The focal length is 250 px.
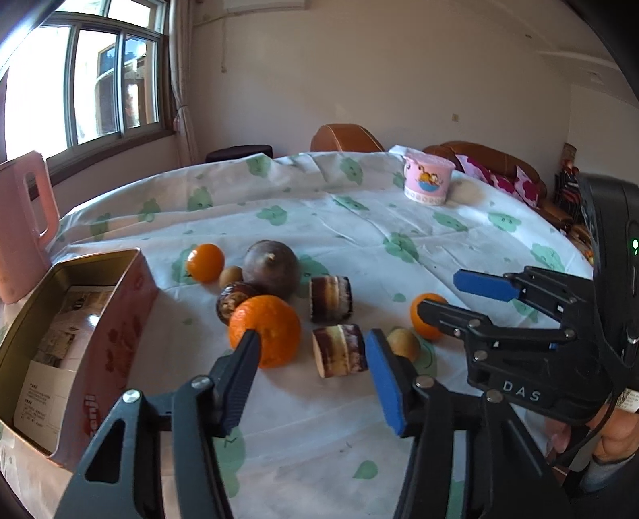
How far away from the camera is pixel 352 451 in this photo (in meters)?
0.102

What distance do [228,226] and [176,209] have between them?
12.1 cm

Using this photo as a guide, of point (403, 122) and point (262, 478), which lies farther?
point (403, 122)

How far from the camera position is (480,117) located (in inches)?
83.60

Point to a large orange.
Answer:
(265,331)

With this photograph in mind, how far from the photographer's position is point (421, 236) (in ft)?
1.006

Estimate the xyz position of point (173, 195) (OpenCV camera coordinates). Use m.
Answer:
(-0.242, -0.110, 0.350)

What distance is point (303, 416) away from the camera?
0.121 metres

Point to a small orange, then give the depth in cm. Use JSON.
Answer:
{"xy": [418, 322], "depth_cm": 16.5}

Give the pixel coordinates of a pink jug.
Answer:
[22, 223]

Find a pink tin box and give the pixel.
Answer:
(70, 344)

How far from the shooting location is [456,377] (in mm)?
139

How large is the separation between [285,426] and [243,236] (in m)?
0.222

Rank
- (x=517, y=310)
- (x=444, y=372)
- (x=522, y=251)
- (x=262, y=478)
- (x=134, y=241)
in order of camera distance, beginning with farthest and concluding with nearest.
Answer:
(x=522, y=251), (x=134, y=241), (x=517, y=310), (x=444, y=372), (x=262, y=478)

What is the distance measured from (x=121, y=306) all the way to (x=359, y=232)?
0.868 ft

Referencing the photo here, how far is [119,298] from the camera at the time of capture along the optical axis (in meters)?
0.136

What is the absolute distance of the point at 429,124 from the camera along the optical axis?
2.198 meters

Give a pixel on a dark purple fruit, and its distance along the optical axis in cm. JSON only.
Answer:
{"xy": [270, 269], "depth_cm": 17.6}

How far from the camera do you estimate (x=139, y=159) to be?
4.383ft

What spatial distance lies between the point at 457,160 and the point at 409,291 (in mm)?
2442

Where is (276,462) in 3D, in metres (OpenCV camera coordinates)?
(-0.022, 0.106, 0.095)

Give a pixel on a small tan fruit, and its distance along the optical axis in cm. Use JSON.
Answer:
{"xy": [404, 342], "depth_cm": 14.3}

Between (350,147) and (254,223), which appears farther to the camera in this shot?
(350,147)
